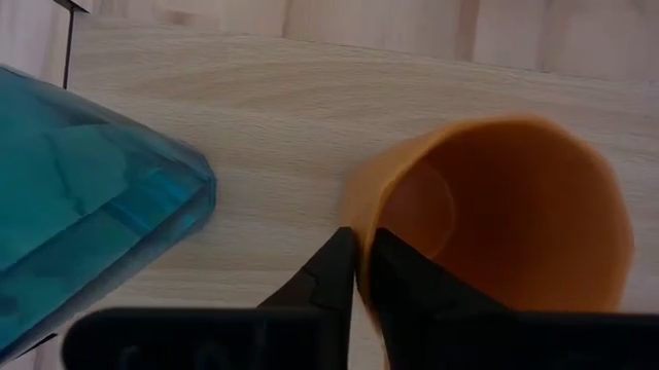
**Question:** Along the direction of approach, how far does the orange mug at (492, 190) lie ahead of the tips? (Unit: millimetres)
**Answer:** 50 millimetres.

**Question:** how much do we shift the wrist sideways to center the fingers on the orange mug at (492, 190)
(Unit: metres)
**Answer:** Right by 0.065 metres.

